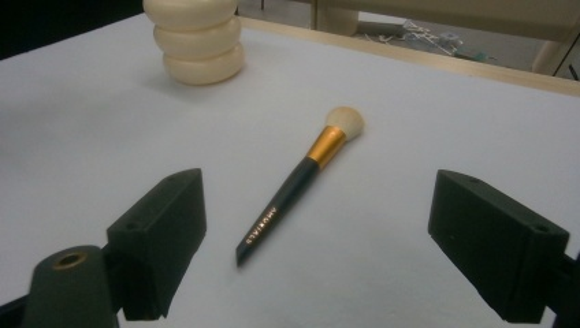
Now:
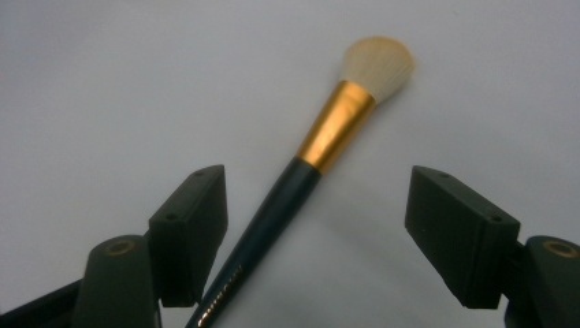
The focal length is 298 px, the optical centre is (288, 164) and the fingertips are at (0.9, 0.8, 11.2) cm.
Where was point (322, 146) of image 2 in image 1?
[320, 153]
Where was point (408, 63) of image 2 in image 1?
[361, 122]
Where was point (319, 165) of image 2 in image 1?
[319, 163]
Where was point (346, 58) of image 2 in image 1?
[328, 115]
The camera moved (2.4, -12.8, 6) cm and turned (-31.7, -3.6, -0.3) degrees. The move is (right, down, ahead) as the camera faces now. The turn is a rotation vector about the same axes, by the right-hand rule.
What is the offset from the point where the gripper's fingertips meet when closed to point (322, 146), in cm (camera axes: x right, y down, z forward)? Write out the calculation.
In image 1: (320, 153)
Lens distortion: small
Without the rotation = (320, 153) rotated by (31.7, 3.6, 0.3) degrees = (349, -37)
Parallax in y = -37 - 146 = -183 px
Pixels from centre = -37 - 164 = -201 px
Depth = (focal length · move down - pixels from centre · move ahead) / parallax = (298 · (-12.8) - (-201) · 6) / (-183) = (-3814.4 - (-1206)) / (-183) = -2608.4 / (-183) = 14.3 cm
Right of the camera = (x - centre x) · depth / focal length = (322 - 288) · 14.3 / 298 = 1.6 cm
Down from the camera = (y - centre y) · depth / focal length = (146 - 164) · 14.3 / 298 = -0.9 cm
From the fingertips = (right, down, depth) - fingertips = (1.6, -0.9, 14.3) - (0.9, 0.8, 11.2) = (0.7, -1.7, 3.1) cm
Between the fingers? no
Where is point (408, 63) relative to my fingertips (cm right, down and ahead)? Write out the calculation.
In image 1: (361, 122)
Lens distortion: small
Without the rotation = (361, 122) rotated by (31.7, 3.6, 0.3) degrees = (407, -87)
Parallax in y = -87 - 63 = -150 px
Pixels from centre = -87 - 164 = -251 px
Depth = (focal length · move down - pixels from centre · move ahead) / parallax = (298 · (-12.8) - (-251) · 6) / (-150) = (-3814.4 - (-1506)) / (-150) = -2308.4 / (-150) = 15.4 cm
Right of the camera = (x - centre x) · depth / focal length = (408 - 288) · 15.4 / 298 = 6.2 cm
Down from the camera = (y - centre y) · depth / focal length = (63 - 164) · 15.4 / 298 = -5.2 cm
From the fingertips = (right, down, depth) - fingertips = (6.2, -5.2, 15.4) - (0.9, 0.8, 11.2) = (5.3, -6.0, 4.2) cm
Between the fingers? no
